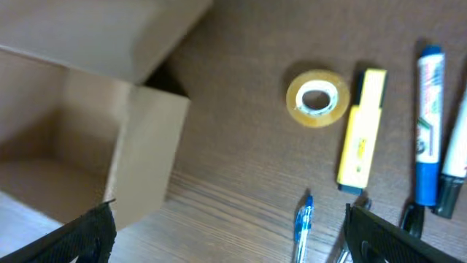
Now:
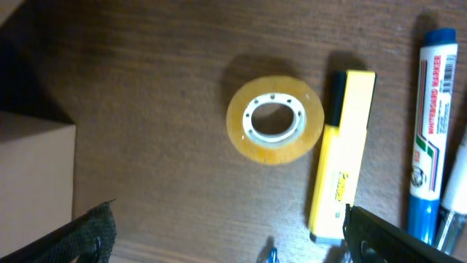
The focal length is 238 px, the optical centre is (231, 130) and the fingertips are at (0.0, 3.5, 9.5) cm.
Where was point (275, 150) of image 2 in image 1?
[316, 119]
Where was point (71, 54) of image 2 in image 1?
[195, 57]
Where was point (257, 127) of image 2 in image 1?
[306, 104]
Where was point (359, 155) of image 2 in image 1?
[375, 127]
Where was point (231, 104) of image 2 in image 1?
[289, 88]
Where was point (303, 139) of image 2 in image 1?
[335, 111]
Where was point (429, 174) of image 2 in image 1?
[428, 143]
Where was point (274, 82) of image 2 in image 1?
[318, 74]
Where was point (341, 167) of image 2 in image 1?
[361, 135]
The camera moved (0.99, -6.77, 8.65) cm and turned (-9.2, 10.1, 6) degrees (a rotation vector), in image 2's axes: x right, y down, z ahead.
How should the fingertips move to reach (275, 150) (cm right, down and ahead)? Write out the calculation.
Same point in image 1: (316, 119)
Lens distortion: small
Corrected for the turn = (316, 119) rotated by (9.2, -10.1, -6) degrees = (269, 75)
Shift in y = 75 - 150 = -75 px
Pixels from centre = 75 - 130 = -55 px
Depth = (focal length * move down - pixels from centre * move ahead) / shift = (238 * (-6.77) - (-55) * 8.65) / (-75) = (-1611.26 - (-475.75)) / (-75) = -1135.51 / (-75) = 15.1 cm
Right of the camera = (x - centre x) * depth / focal length = (275 - 231) * 15.1 / 238 = 2.8 cm
Down from the camera = (y - centre y) * depth / focal length = (150 - 130) * 15.1 / 238 = 1.3 cm
Offset = (right, down, depth) - fingertips = (2.8, 1.3, 15.1) - (0.0, 3.5, 9.5) = (2.8, -2.2, 5.6) cm
Between the fingers? no
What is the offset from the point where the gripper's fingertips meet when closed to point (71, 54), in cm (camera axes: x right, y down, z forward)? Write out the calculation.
Same point in image 1: (195, 57)
Lens distortion: small
Corrected for the turn = (195, 57) rotated by (9.2, -10.1, -6) degrees = (136, 15)
Shift in x = 136 - 71 = 65 px
Pixels from centre = 136 - 231 = -95 px
Depth = (focal length * move right - pixels from centre * move ahead) / shift = (238 * 0.99 - (-95) * 8.65) / 65 = (235.62 - (-821.75)) / 65 = 1057.37 / 65 = 16.3 cm
Right of the camera ~ -11.1 cm
Down from the camera ~ -5.3 cm
Offset = (right, down, depth) - fingertips = (-11.1, -5.3, 16.3) - (0.0, 3.5, 9.5) = (-11.1, -8.8, 6.8) cm
Between the fingers? no
